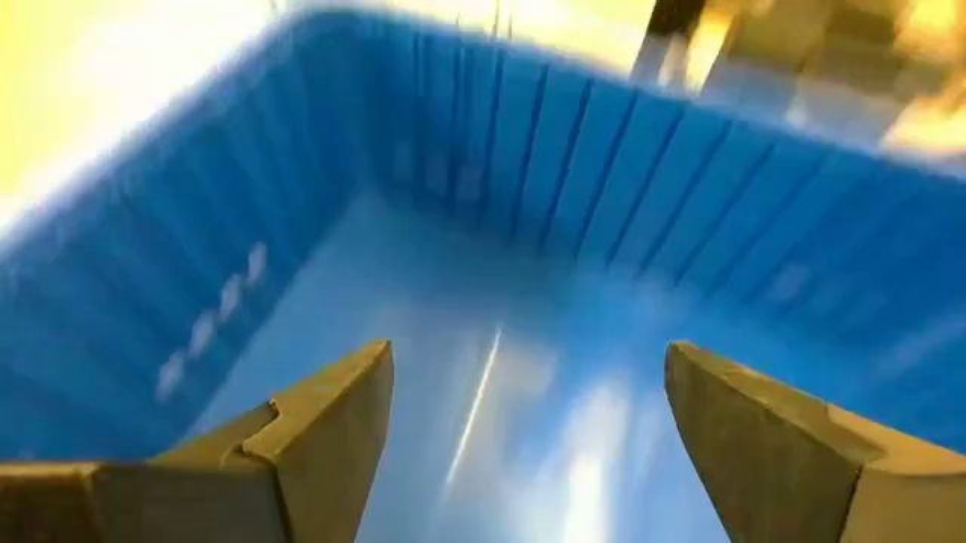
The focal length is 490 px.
### Along the gripper's forward direction, how far do the fingertips have left to the bin at x=498, y=376? Use centimeters. Tell me briefly.
24 cm.

### Robot, how far up or down in your own frame do you need to shift to line up with the bin at x=498, y=376? Use centimeters. Tell me briefly.
Nudge it 15 cm down.

